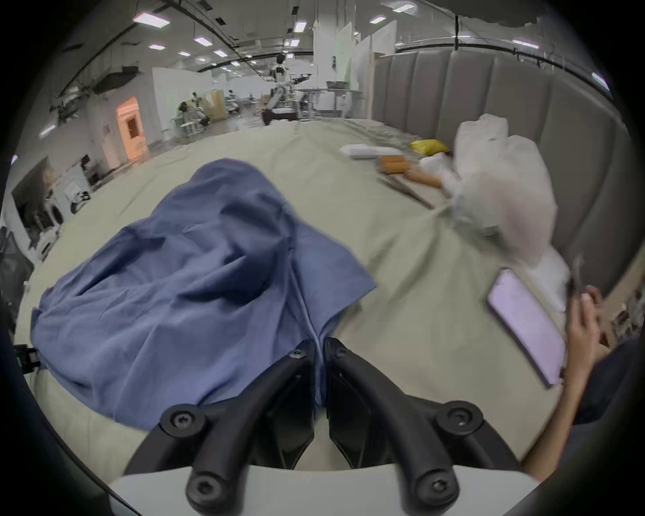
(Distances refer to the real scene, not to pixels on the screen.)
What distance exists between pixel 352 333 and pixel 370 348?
0.058 ft

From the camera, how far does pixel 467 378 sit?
0.348ft

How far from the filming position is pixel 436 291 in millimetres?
160

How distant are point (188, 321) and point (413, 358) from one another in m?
0.17

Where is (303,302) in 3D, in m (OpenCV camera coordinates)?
(-0.014, 0.032, 0.136)

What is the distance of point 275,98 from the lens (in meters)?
2.76

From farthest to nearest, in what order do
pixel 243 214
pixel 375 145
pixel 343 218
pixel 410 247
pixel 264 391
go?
pixel 375 145, pixel 343 218, pixel 410 247, pixel 243 214, pixel 264 391

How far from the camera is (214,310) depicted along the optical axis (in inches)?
4.98

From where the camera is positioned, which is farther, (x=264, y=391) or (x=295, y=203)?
(x=295, y=203)

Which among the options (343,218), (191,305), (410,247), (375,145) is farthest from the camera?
(375,145)

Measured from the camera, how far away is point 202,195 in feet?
0.68

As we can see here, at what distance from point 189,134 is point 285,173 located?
5.95 metres

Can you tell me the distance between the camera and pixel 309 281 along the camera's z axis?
141 millimetres

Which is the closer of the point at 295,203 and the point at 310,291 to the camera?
the point at 310,291

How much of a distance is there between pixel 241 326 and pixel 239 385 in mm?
43

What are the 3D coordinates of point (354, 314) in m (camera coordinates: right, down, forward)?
(0.024, 0.044, 0.144)

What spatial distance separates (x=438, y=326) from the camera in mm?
138

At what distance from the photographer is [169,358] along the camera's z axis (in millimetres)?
102

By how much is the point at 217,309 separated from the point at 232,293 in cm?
1.9

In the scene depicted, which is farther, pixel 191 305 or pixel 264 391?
pixel 191 305

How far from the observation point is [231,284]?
0.453ft

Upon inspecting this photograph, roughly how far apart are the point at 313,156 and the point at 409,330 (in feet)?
1.22

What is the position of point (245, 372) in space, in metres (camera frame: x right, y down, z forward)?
(-0.052, 0.076, 0.106)
